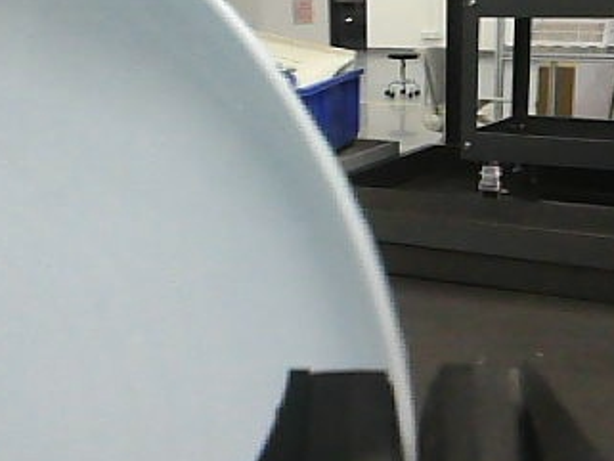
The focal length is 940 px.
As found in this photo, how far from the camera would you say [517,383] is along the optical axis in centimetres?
10.4

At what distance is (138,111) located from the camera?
149mm

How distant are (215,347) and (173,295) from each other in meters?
0.010

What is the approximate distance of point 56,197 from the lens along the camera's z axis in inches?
6.09

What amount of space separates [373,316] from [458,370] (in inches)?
0.97

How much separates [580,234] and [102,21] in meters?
0.986

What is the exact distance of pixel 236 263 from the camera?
14.6cm

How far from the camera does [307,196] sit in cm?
13.8

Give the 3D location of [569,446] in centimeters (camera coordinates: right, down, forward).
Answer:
(2.6, 2.1, 9.2)

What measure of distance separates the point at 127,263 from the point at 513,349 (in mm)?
861

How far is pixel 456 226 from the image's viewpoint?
1.153m

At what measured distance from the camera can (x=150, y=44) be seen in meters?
0.147

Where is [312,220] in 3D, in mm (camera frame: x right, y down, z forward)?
(1, -1, 139)

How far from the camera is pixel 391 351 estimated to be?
0.127 meters

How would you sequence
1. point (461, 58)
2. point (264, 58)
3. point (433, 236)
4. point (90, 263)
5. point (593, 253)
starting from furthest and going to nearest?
1. point (461, 58)
2. point (433, 236)
3. point (593, 253)
4. point (90, 263)
5. point (264, 58)

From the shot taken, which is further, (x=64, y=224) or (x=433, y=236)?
(x=433, y=236)

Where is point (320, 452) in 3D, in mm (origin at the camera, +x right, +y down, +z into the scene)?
(1, 22, 94)

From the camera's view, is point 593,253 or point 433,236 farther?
point 433,236

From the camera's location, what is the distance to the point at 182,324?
0.488 ft

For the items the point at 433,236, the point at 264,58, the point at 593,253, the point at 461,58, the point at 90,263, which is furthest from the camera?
the point at 461,58

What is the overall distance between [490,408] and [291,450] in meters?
0.021

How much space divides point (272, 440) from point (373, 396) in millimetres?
12

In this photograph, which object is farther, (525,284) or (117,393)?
(525,284)
